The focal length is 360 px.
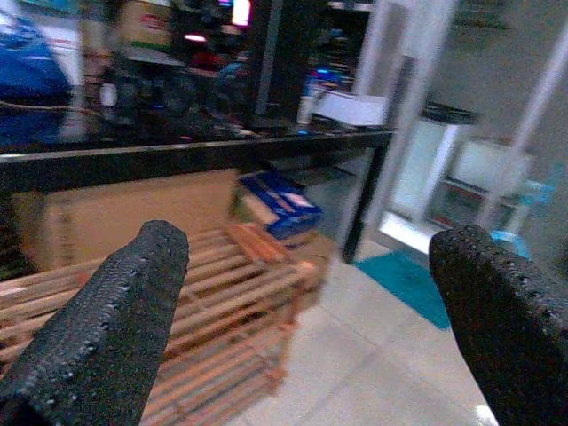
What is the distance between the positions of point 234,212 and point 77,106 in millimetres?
472

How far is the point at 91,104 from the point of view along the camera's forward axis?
34.80 inches

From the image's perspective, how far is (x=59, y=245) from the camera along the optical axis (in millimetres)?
730

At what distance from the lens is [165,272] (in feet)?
0.268

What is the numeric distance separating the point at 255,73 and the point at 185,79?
190 millimetres

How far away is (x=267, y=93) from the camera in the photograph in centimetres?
92.3

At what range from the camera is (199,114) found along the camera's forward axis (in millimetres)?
960

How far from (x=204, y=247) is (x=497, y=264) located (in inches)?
34.20

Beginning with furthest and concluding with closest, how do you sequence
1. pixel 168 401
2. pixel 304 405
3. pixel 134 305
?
pixel 304 405 → pixel 168 401 → pixel 134 305

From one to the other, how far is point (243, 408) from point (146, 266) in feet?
3.436

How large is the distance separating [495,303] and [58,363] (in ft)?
0.257

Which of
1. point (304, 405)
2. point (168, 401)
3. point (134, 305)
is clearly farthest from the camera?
point (304, 405)

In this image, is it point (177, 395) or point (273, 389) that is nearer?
point (177, 395)

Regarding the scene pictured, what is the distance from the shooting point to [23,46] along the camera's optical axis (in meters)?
0.847

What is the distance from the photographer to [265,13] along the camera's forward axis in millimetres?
827

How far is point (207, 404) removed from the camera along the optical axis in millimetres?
942

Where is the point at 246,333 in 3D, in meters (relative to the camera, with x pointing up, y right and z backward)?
(-0.335, -0.103, -0.963)

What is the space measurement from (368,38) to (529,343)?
1.285 m

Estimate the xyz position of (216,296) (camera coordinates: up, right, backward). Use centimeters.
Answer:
(-18.1, -14.1, -73.5)

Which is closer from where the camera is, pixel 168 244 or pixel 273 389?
pixel 168 244

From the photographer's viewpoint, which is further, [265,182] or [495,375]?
[265,182]

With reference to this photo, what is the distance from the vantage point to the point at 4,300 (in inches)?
24.61

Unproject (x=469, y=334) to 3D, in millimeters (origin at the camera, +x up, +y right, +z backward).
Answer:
(-29, 42, -82)
